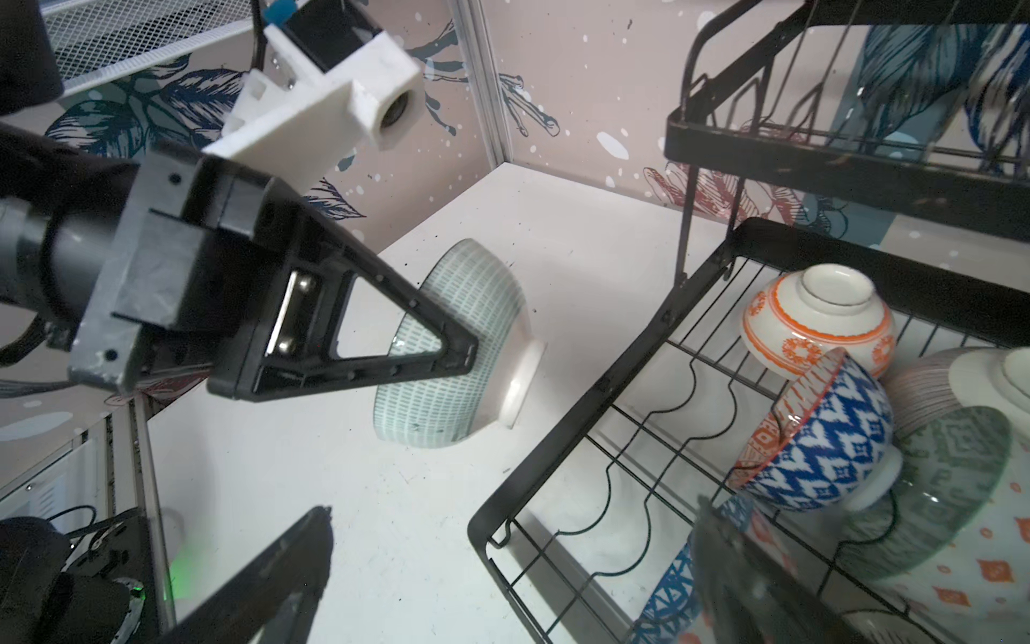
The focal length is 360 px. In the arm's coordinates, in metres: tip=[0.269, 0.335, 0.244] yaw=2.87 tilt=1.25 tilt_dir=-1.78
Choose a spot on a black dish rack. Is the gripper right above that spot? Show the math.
Black dish rack: pixel (570, 605)
Where the gripper would land: (571, 630)
Error right in the image ~ 0.001 m
Error up in the image ~ 0.014 m
Image right, in the arm's axes = (cos(yaw), sin(yaw)) = (cos(2.87), sin(2.87)) = (-0.963, 0.268)
Image up, in the arm's axes = (-sin(yaw), cos(yaw)) = (-0.268, -0.963)
Move = error right * image right + error up * image up = 0.001 * (-0.963, 0.268) + 0.014 * (-0.268, -0.963) = (-0.005, -0.013) m
New position = tip + move = (0.269, 0.335) + (-0.005, -0.013) = (0.264, 0.322) m
Distance to move = sqrt((-0.005)**2 + (-0.013)**2) = 0.014 m
Lined up (within 0.02 m)? 0.014 < 0.02, so yes
